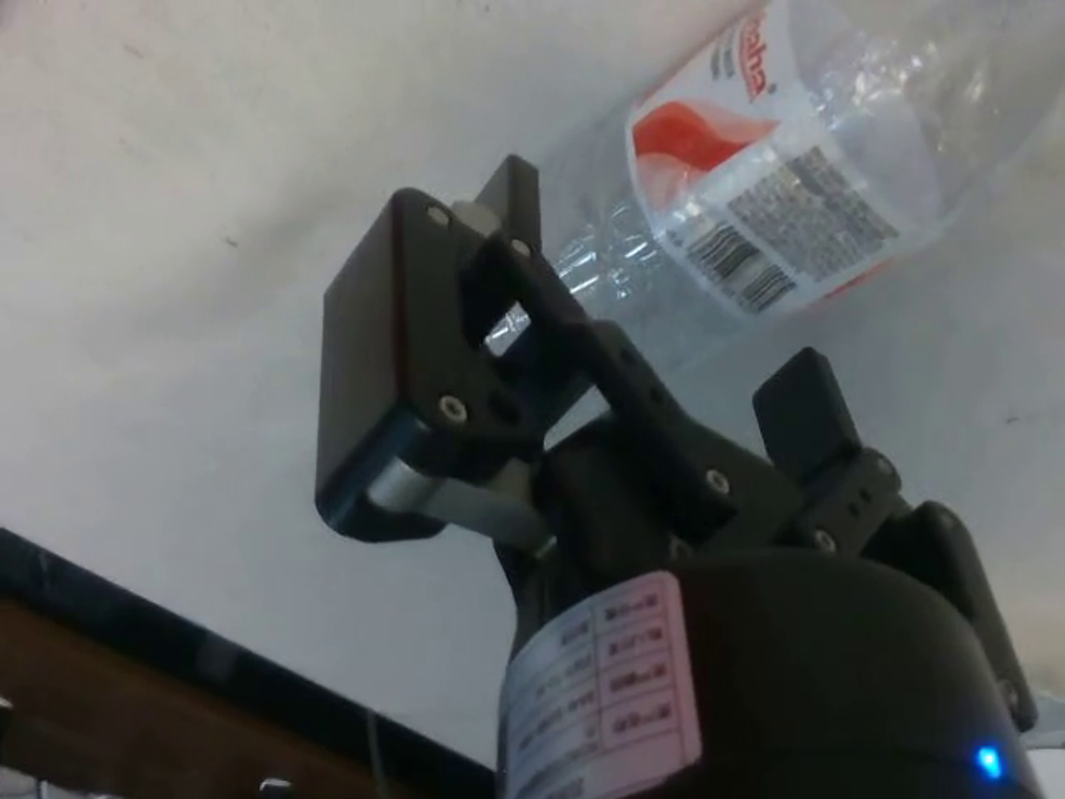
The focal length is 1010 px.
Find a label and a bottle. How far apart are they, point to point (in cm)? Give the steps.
Label: pixel (752, 195), depth ≈ 23.2 cm
Bottle: pixel (826, 137), depth ≈ 21.8 cm
Gap across the image ≈ 1.6 cm
Depth gap = 23.2 - 21.8 = 1.4 cm
Total distance = √(gap across the image² + depth gap²) = √(1.6² + 1.4²) = 2.1 cm
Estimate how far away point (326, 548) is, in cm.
51.1
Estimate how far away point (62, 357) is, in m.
0.414
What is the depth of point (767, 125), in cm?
22.3
